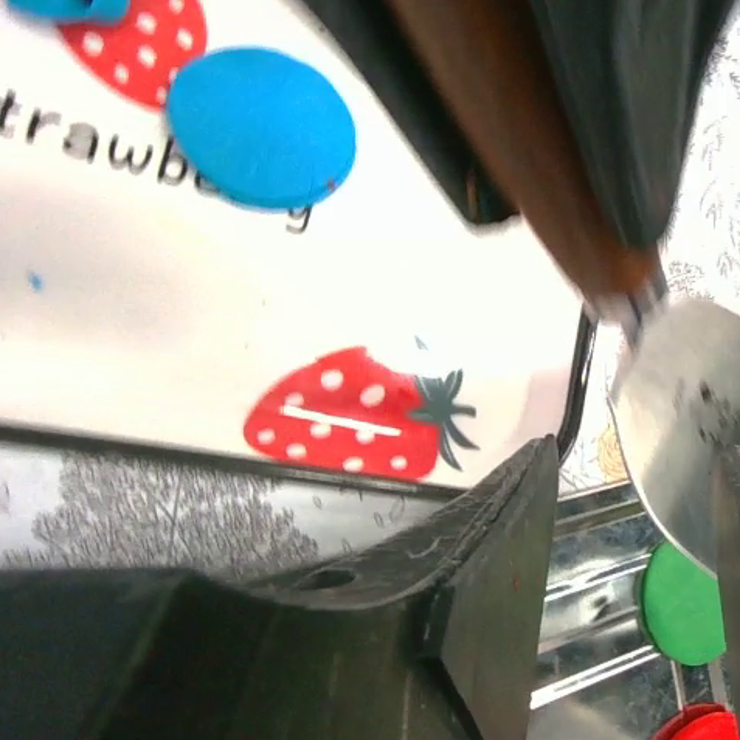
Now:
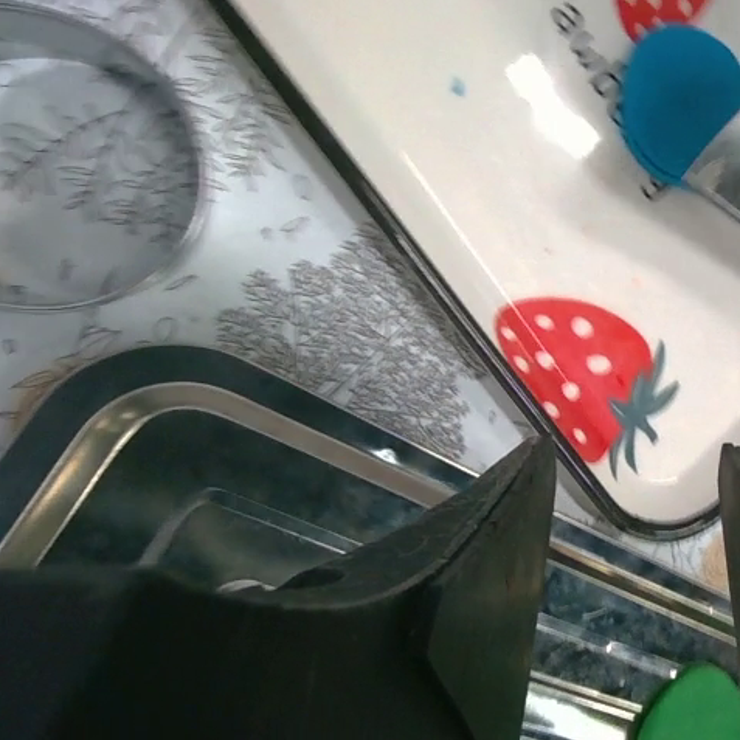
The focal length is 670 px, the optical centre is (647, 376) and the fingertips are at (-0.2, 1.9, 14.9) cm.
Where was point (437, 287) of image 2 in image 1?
[173, 448]
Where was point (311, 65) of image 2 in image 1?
out of view
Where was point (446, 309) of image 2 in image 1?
[199, 457]
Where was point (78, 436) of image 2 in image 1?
out of view
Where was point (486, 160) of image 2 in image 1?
[118, 314]
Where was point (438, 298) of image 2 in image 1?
[184, 454]
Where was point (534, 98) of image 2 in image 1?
[118, 240]
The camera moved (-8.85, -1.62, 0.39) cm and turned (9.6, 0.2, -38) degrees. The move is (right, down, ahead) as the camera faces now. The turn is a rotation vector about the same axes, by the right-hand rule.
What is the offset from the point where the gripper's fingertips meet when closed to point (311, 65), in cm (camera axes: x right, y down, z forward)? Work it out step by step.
Same point in image 1: out of view, so can't triangulate
Depth by eye ≈ 20.6 cm
Right of the camera ≈ -10.5 cm
Down from the camera ≈ -9.7 cm
From the fingertips = (right, down, depth) - fingertips = (-10.5, -9.7, 20.6) - (-0.2, 1.9, 14.9) = (-10.3, -11.6, 5.7) cm
Would the fingertips close on that exact spot? no
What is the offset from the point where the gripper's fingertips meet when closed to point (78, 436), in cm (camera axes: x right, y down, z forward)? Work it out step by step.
Same point in image 1: out of view, so can't triangulate
Depth by eye ≈ 18.5 cm
Right of the camera ≈ -16.0 cm
Down from the camera ≈ 1.7 cm
From the fingertips = (right, down, depth) - fingertips = (-16.0, 1.7, 18.5) - (-0.2, 1.9, 14.9) = (-15.8, -0.2, 3.6) cm
Would the fingertips close on that exact spot? no
